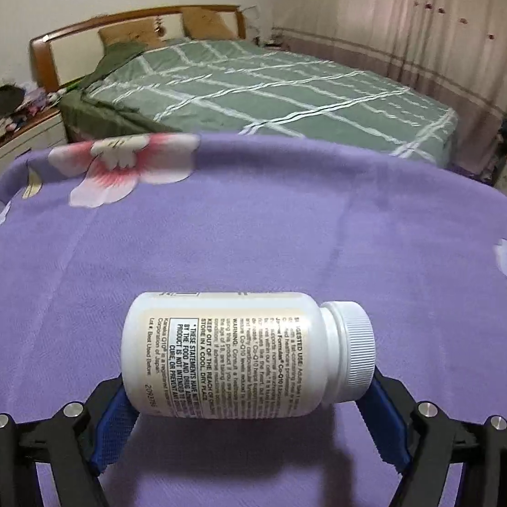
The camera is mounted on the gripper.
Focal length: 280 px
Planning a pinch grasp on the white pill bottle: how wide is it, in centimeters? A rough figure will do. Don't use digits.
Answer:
Four centimetres
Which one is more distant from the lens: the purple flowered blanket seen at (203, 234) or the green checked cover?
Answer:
The green checked cover
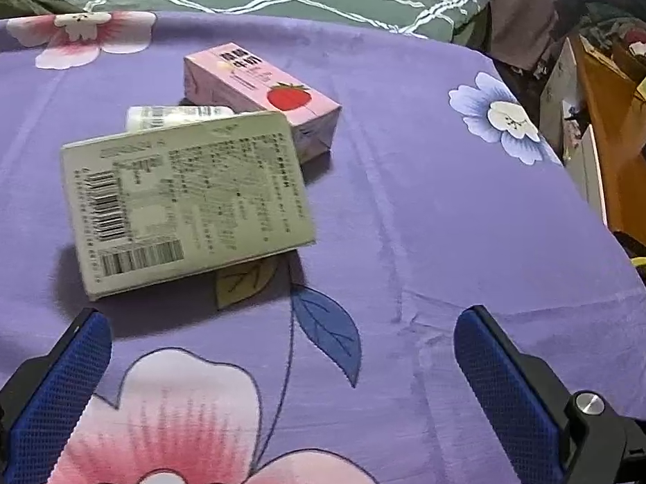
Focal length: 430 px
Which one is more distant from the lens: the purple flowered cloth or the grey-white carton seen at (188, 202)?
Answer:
The purple flowered cloth
